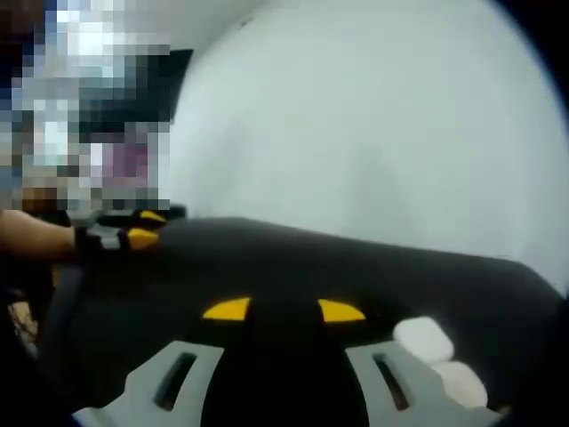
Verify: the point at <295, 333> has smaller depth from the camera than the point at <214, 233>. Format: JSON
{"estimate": true}

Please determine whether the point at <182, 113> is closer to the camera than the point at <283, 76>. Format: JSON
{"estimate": false}

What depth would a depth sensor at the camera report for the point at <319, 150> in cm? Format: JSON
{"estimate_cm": 63.1}

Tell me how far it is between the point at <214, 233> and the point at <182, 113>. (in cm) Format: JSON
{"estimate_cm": 154.3}

